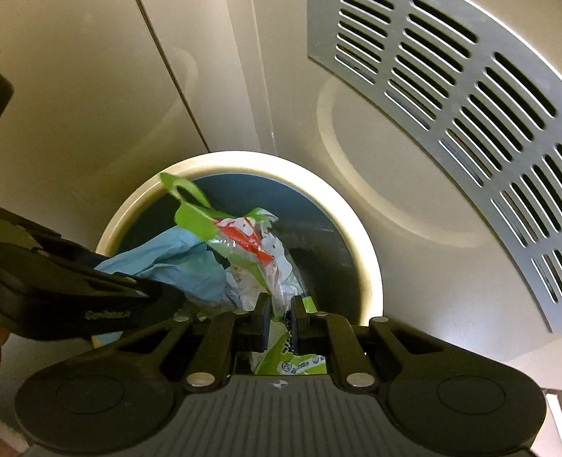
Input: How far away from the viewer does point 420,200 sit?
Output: roughly 16.7 centimetres
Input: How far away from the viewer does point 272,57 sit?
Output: roughly 22.3 centimetres
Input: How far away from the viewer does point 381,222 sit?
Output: roughly 23.8 centimetres
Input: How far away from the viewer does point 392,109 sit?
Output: roughly 13.8 centimetres
